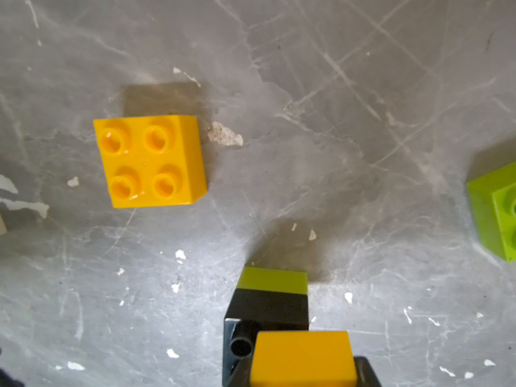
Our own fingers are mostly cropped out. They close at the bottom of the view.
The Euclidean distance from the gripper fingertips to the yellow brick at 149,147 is 90 millimeters.
